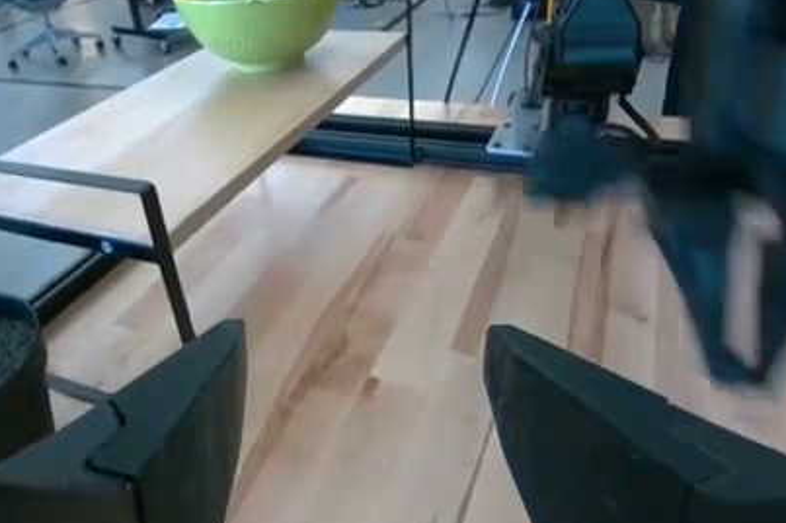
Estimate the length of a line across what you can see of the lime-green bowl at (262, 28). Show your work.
True span ~ 11.9 cm
Edge pixels: (194, 36), (334, 12)
Span in pixels = sqrt((334 - 194)**2 + (36 - 12)**2) = 142 px
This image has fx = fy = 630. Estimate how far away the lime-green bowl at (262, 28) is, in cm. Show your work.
Depth = focal length * true span / span in pixels = 630 * 11.9 / 142 = 52.8 cm
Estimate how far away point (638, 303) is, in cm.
46.8
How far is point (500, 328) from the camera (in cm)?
10.4
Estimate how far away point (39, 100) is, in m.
3.584
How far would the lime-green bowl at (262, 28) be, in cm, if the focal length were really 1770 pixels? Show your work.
Depth = focal length * true span / span in pixels = 1770 * 11.9 / 142 = 148.3 cm
